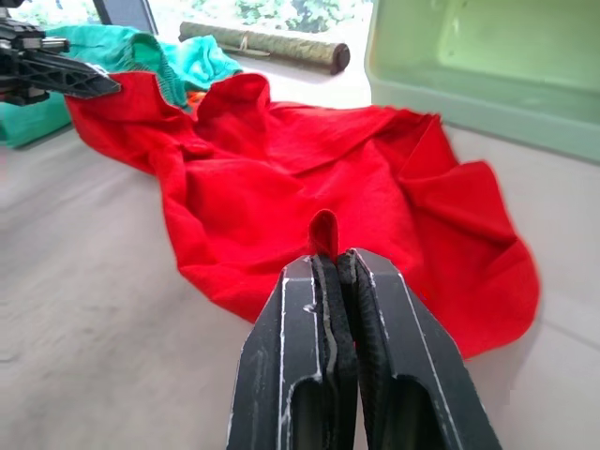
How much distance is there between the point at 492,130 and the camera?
34.5 centimetres

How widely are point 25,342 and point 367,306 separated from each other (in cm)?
24.6

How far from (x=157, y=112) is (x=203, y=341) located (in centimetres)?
20.7

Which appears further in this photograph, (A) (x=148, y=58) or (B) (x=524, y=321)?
(A) (x=148, y=58)

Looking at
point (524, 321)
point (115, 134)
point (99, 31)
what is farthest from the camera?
point (99, 31)

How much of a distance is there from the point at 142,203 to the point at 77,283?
3.47 inches

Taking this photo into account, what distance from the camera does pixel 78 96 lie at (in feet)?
0.979

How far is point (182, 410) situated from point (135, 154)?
0.733 ft

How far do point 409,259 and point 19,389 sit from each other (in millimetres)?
226

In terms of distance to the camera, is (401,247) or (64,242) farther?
(64,242)

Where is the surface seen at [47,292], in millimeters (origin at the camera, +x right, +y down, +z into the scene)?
(-177, 48, 255)

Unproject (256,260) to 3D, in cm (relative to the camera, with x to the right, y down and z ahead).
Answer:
(-2.6, 2.2, 21.8)

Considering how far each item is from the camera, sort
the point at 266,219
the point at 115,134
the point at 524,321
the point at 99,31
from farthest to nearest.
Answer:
1. the point at 99,31
2. the point at 115,134
3. the point at 266,219
4. the point at 524,321

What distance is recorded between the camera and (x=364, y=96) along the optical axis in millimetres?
437

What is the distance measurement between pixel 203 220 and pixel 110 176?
165 millimetres

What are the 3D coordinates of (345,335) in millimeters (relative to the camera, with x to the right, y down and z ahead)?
(8, 20, 65)

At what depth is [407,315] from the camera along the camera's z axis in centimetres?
6.6

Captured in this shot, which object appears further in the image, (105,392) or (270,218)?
(270,218)

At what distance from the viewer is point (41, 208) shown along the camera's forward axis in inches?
12.98

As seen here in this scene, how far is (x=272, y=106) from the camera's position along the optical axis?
1.258ft

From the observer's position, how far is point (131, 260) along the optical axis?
0.272 m

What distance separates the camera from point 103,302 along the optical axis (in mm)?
243

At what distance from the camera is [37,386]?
0.665ft
